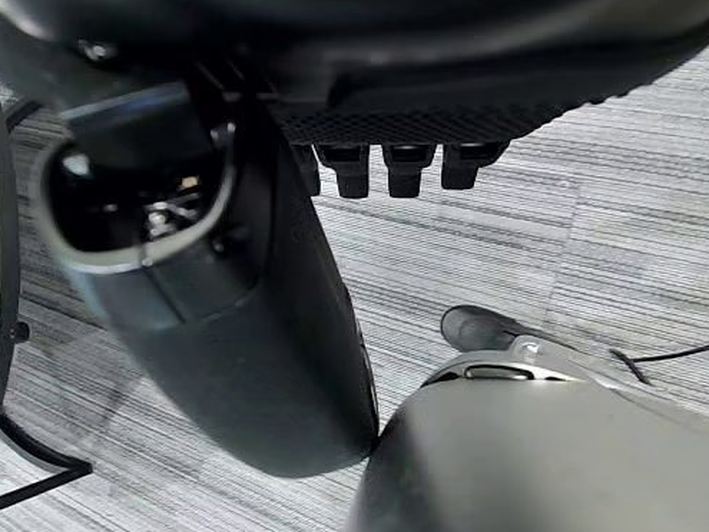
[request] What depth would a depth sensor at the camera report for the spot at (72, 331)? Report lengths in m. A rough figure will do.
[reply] 0.92
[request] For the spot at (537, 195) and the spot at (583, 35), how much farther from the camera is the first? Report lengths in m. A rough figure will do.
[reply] 0.55
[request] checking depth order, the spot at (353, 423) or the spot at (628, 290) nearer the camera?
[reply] spot at (353, 423)
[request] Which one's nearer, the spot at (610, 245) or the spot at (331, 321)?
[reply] spot at (331, 321)
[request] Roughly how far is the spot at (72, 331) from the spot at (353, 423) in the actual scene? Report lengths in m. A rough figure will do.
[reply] 1.03
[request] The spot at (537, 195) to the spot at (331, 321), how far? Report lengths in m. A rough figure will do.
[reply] 0.60
